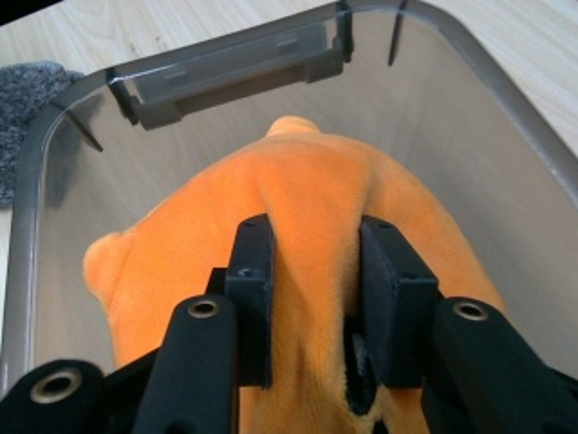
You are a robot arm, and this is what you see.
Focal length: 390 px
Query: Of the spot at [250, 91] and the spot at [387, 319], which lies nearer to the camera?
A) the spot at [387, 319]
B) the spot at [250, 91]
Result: A
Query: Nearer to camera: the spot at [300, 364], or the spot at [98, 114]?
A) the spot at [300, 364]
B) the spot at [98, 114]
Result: A
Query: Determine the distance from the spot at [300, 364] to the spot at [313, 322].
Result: 0.3 inches
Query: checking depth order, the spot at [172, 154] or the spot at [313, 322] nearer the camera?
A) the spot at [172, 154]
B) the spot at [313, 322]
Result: B
